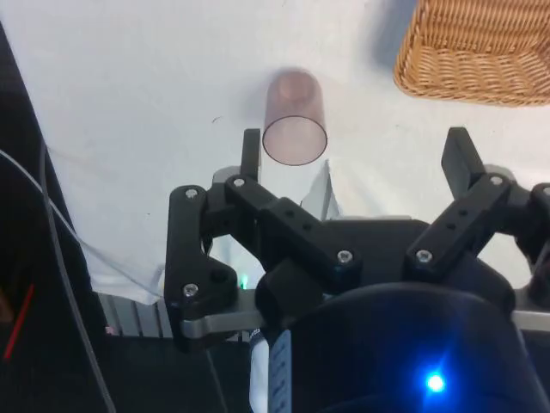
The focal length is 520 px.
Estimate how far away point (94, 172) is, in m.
0.728
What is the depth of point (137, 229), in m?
0.816
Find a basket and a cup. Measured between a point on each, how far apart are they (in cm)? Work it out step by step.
Basket: at (480, 60), depth ≈ 56.0 cm
Cup: at (296, 128), depth ≈ 53.7 cm
Offset in the image plane ≈ 21.1 cm
Depth offset = 56.0 - 53.7 = 2.3 cm
Straight-line distance = √(offset in the image plane² + depth offset²) = √(21.1² + 2.3²) = 21.2 cm
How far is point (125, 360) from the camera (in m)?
1.089
